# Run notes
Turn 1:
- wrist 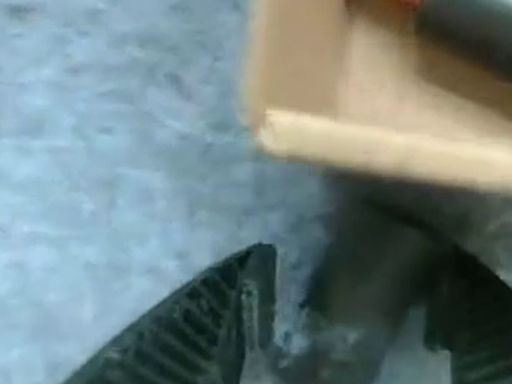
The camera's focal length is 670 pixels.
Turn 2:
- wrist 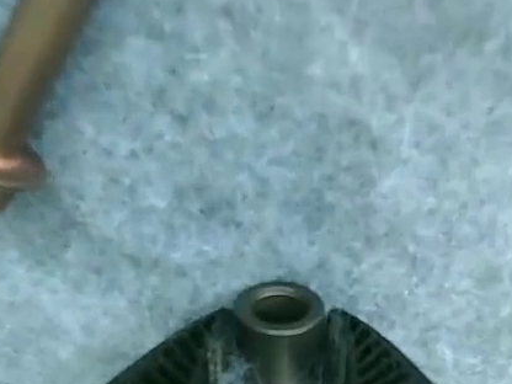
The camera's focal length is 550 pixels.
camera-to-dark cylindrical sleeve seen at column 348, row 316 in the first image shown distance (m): 0.11
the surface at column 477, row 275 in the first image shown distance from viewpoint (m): 0.11
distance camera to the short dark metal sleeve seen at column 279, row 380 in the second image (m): 0.11
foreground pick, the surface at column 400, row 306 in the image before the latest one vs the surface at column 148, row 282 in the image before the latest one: surface at column 400, row 306 in the image before the latest one
